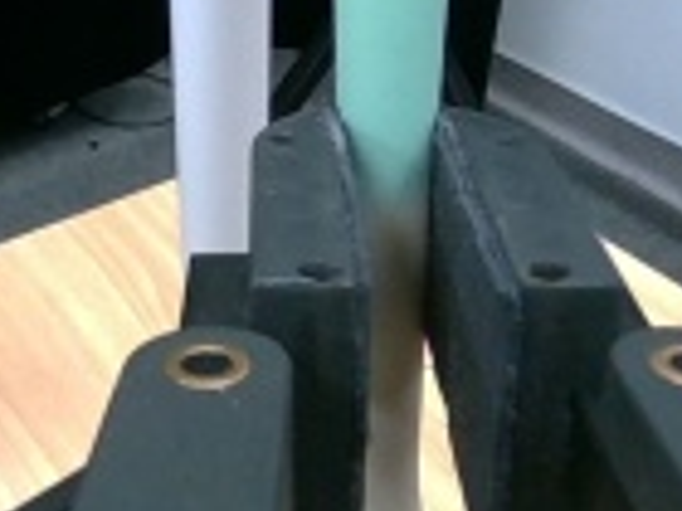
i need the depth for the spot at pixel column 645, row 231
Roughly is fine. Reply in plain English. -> Roughly 1753 millimetres.
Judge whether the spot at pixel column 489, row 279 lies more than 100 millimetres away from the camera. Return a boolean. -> false
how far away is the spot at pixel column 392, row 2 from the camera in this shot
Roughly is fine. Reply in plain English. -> 88 millimetres or so.
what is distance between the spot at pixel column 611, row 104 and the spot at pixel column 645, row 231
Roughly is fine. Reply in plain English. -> 238 millimetres or so.
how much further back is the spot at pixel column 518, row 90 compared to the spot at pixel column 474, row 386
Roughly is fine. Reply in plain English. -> Approximately 1900 millimetres.
